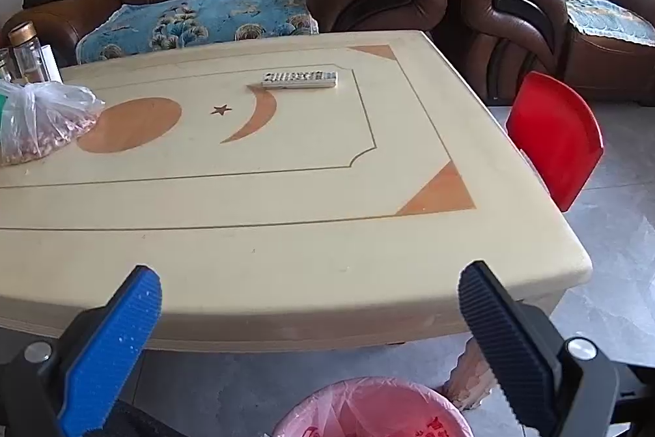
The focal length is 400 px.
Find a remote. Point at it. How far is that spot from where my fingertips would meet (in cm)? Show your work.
Where the fingertips would meet: at (312, 265), depth ~ 13.1 cm
Remote: at (275, 78), depth ~ 73.3 cm
Ahead = object depth - fingertip depth = 73.3 - 13.1 = 60.2 cm
Right of the fingertips ~ -7.1 cm
Down from the fingertips ~ -18.9 cm
Straight-line distance = sqrt(ahead**2 + right**2 + down**2) = sqrt(60.2**2 + (-7.1)**2 + (-18.9)**2) = 63.5 cm
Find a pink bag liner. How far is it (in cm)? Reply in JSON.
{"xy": [430, 431], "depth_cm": 45.5}
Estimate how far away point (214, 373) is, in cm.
74.2
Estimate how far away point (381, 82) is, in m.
0.739
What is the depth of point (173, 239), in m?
0.437
